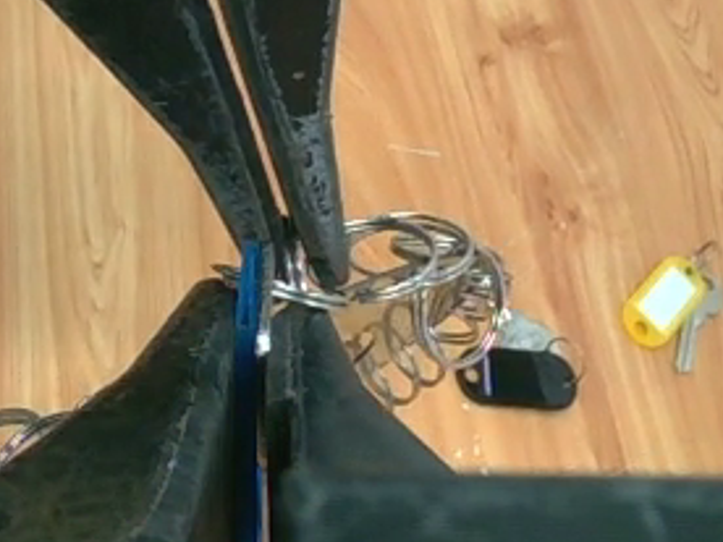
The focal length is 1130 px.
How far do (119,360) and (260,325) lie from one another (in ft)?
0.794

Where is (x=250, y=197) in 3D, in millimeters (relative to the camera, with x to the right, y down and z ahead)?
(-14, -10, 145)

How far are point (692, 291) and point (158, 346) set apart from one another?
0.381 metres

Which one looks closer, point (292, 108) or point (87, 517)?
point (87, 517)

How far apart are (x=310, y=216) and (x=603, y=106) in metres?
0.376

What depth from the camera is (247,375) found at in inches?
4.47

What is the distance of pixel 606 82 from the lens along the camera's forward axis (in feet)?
1.672

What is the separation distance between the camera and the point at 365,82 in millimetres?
452

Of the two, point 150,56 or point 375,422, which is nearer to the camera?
point 375,422

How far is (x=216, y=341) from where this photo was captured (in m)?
0.122

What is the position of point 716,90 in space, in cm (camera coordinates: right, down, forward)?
(16.8, -8.7, 53.8)

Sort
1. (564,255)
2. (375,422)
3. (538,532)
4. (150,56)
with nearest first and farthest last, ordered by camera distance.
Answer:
(538,532), (375,422), (150,56), (564,255)

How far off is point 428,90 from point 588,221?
85mm

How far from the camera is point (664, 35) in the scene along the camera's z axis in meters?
0.539

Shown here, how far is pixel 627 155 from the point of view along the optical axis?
49.4cm

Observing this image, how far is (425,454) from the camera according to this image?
0.300 feet

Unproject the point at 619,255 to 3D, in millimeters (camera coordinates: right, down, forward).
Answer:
(105, -7, 467)

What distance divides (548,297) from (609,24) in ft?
0.516

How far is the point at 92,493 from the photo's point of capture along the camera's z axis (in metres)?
0.082

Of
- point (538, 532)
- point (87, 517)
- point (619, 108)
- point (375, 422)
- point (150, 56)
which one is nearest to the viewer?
point (538, 532)

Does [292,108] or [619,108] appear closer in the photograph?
[292,108]

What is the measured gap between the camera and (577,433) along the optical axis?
16.57 inches
